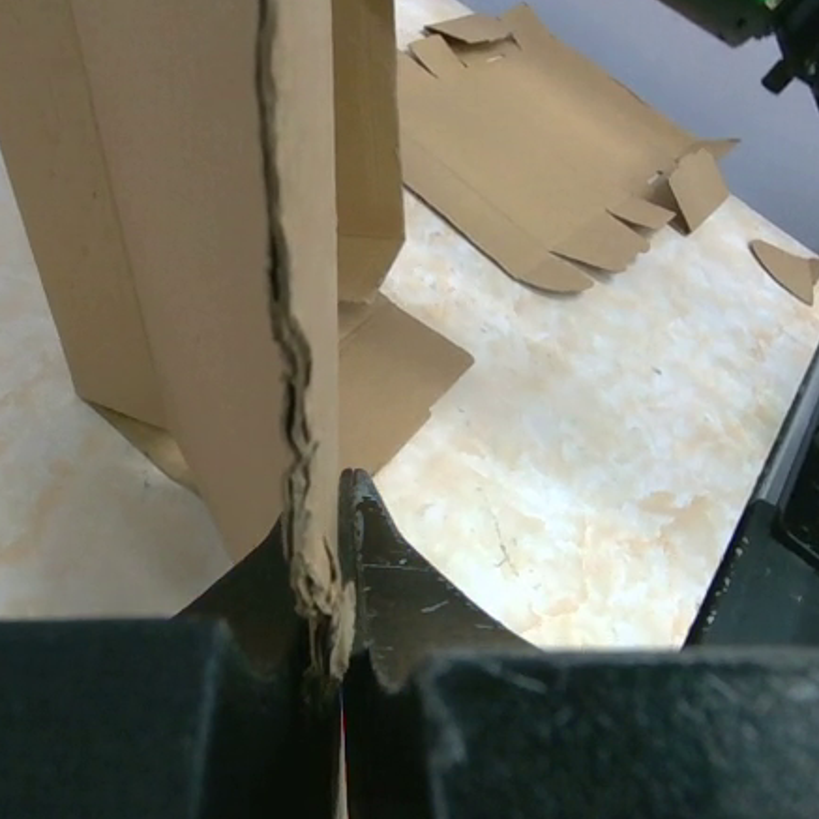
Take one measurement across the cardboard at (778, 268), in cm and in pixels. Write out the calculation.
Physical size ≈ 5.3 cm
Opposite edges: (757, 261), (816, 282)
Size in the image = sqrt((816 - 757)^2 + (282 - 261)^2) = 63 px
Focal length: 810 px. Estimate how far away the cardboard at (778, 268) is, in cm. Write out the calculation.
Depth = focal length * physical size / size in the image = 810 * 5.3 / 63 = 68.1 cm
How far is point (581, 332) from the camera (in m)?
0.51
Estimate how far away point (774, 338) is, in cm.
58.5
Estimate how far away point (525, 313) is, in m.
0.51
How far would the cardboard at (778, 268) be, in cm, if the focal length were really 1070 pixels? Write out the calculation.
Depth = focal length * physical size / size in the image = 1070 * 5.3 / 63 = 90.0 cm
